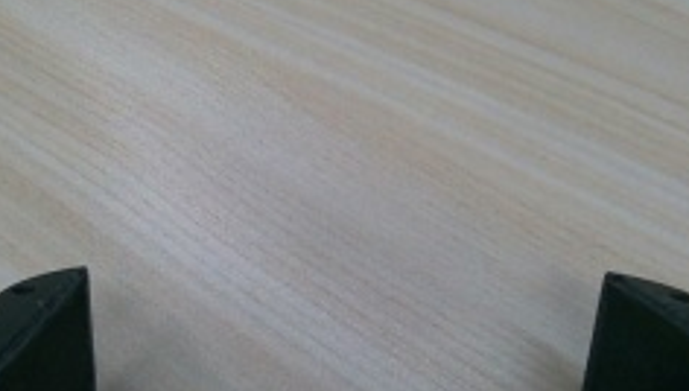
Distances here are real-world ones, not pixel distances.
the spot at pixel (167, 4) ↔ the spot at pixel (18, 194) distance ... 2.3 inches
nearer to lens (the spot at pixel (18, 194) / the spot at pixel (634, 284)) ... the spot at pixel (634, 284)
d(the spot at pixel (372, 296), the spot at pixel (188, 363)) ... 1.4 inches
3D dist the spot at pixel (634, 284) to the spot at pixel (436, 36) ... 3.3 inches
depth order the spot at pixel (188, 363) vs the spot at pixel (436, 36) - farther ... the spot at pixel (436, 36)
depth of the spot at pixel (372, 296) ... 4.5 inches
